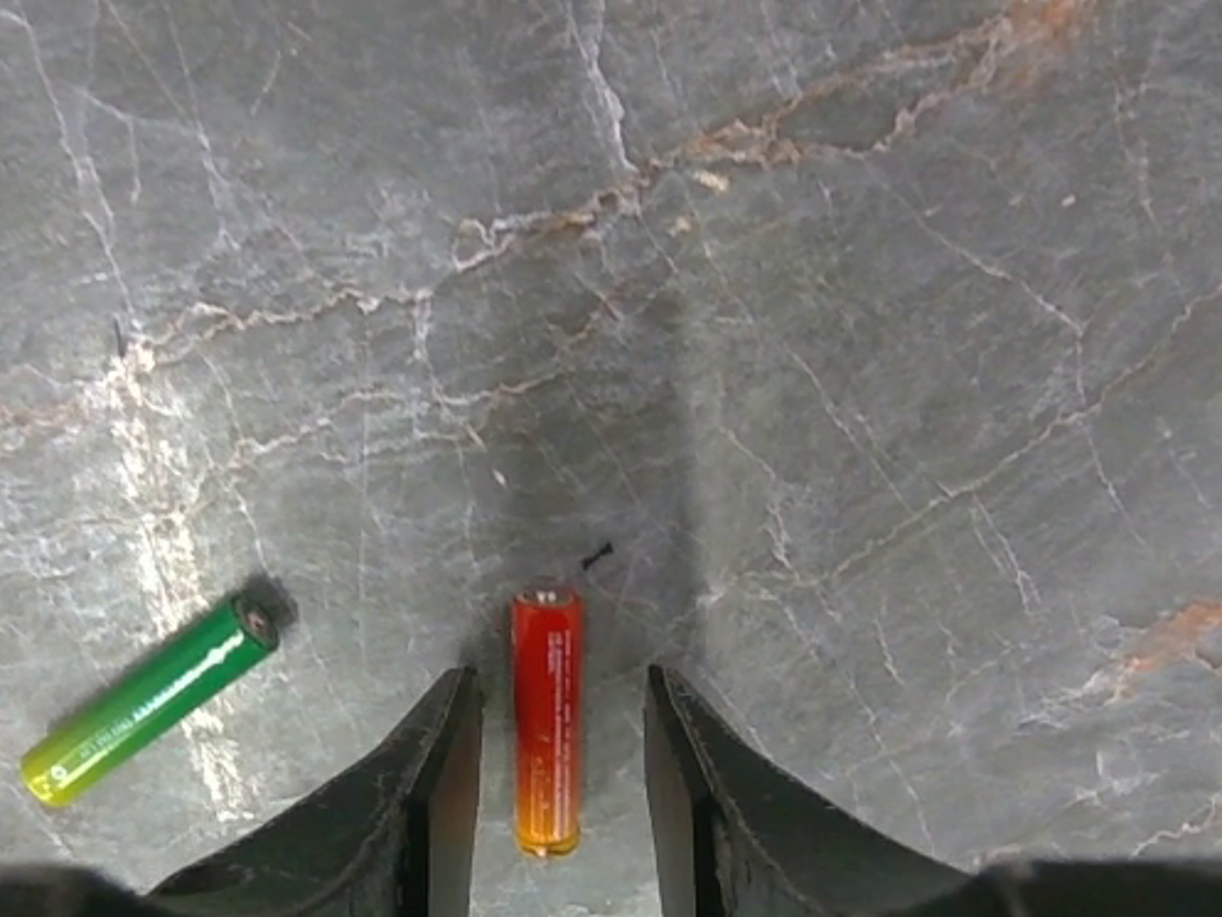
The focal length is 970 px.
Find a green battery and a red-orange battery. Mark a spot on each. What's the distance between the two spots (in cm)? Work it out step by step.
Green battery: at (148, 699), depth ~ 14.0 cm
Red-orange battery: at (547, 721), depth ~ 14.5 cm
Gap in the image plane ~ 5.8 cm
Depth gap = 14.5 - 14.0 = 0.5 cm
Distance = sqrt(gap in the image plane**2 + depth gap**2) = sqrt(5.8**2 + 0.5**2) = 5.8 cm
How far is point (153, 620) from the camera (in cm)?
14.6
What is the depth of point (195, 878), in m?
0.073
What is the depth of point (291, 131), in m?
0.126
